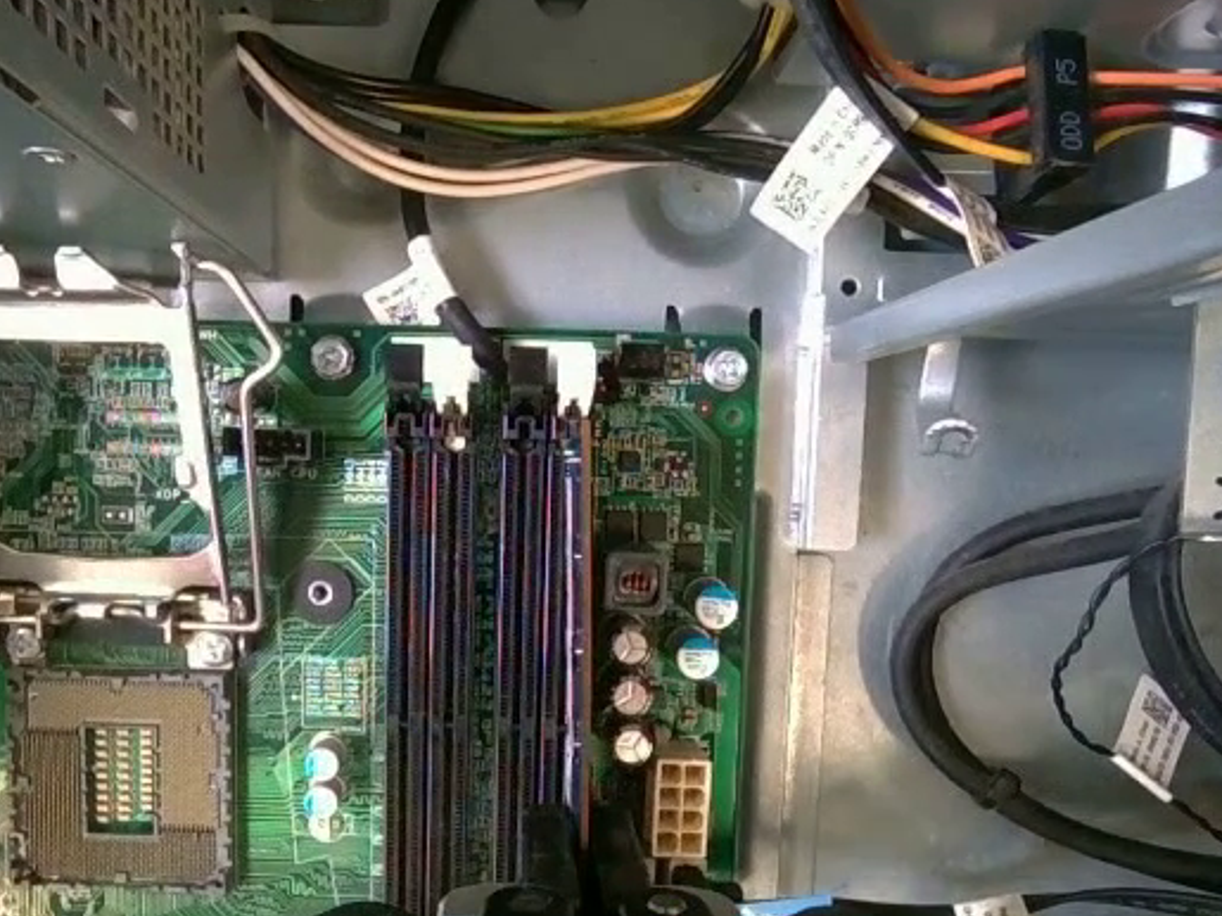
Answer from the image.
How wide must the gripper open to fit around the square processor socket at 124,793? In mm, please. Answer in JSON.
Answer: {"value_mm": 40}
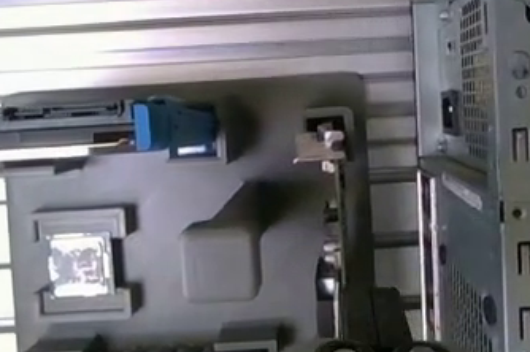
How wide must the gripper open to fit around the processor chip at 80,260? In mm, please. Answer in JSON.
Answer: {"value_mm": 36}
